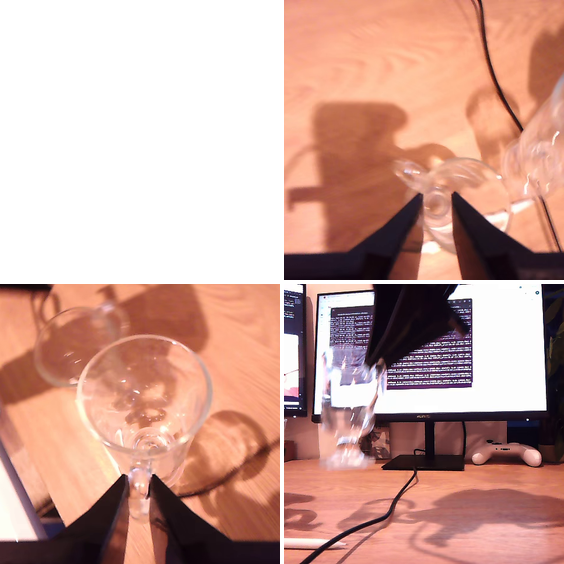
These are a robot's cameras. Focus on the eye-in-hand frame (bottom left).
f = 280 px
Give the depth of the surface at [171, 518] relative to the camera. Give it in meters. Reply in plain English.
That's 0.090 metres.
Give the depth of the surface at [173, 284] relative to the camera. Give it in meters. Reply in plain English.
That's 0.329 metres.
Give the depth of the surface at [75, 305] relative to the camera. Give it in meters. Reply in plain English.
That's 0.350 metres.
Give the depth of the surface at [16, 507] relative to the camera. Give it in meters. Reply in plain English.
That's 0.312 metres.
